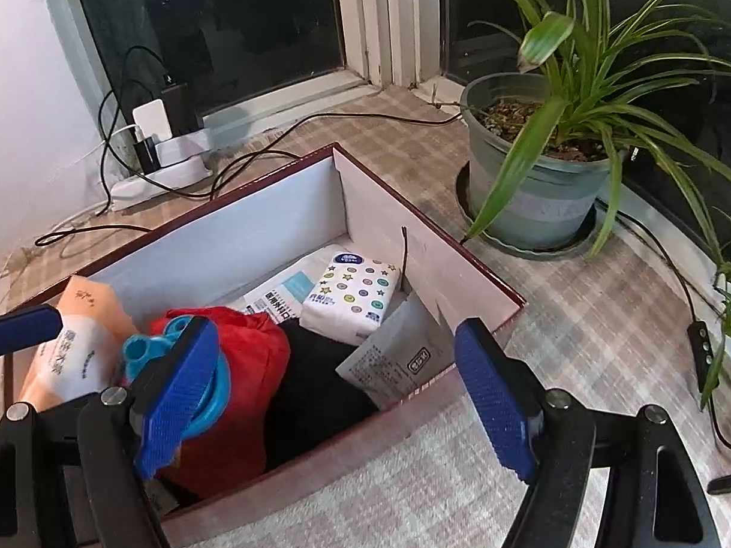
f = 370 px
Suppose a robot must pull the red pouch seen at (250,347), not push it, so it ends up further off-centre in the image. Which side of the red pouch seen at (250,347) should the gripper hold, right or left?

left

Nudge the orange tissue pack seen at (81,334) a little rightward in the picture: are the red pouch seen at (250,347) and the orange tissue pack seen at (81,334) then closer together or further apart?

closer together

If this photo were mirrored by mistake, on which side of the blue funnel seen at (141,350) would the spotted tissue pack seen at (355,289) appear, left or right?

left

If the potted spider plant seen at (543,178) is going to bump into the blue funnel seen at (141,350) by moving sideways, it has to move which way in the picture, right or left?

left

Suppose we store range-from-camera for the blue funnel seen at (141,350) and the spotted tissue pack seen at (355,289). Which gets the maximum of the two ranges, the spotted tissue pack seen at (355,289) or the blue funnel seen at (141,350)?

the spotted tissue pack

